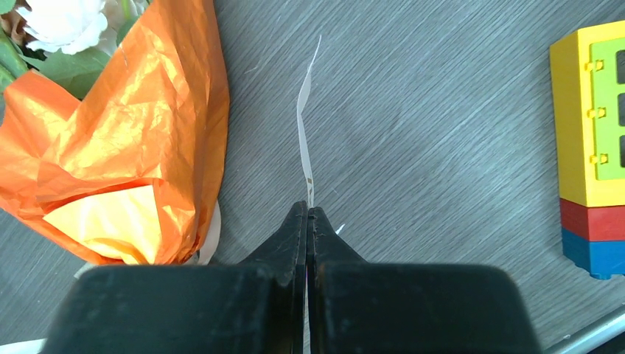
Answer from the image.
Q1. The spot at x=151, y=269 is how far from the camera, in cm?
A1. 3

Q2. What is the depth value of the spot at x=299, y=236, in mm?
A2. 104

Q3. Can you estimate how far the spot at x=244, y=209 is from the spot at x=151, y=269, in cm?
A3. 23

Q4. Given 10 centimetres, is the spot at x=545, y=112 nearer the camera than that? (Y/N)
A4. N

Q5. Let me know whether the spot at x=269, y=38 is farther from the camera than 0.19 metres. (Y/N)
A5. Y

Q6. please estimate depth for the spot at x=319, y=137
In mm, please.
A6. 240

